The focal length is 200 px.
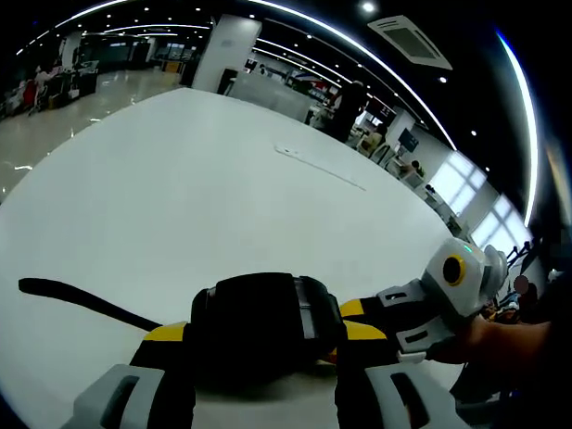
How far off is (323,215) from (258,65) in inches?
260.94

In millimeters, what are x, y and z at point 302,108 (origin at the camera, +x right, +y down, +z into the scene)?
(108, -640, 1069)

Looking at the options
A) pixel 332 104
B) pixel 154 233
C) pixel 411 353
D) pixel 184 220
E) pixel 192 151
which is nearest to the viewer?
pixel 411 353

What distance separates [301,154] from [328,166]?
0.089 meters

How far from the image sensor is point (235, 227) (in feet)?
0.718

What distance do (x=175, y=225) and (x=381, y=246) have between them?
13.78 inches

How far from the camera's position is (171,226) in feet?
0.584

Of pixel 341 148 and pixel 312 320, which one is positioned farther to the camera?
pixel 341 148

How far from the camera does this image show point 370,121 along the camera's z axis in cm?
366.5

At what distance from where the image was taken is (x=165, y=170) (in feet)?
0.769

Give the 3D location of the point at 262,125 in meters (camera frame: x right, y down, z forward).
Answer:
(-0.072, -0.292, 0.596)

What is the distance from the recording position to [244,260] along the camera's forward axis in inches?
7.50

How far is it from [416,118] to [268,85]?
6.773 metres

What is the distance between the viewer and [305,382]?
0.120 m

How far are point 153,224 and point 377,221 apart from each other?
0.440 meters

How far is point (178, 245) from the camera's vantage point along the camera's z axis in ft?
0.548

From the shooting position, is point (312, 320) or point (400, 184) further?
point (400, 184)

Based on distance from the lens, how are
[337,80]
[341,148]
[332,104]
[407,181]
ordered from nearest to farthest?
[341,148]
[332,104]
[407,181]
[337,80]

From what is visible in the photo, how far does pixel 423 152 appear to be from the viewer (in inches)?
208.01

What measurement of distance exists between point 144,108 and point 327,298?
58.5cm

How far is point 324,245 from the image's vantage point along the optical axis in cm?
26.9

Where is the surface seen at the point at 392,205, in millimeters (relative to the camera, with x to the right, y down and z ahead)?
(372, -37, 616)

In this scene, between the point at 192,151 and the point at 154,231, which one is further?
the point at 192,151
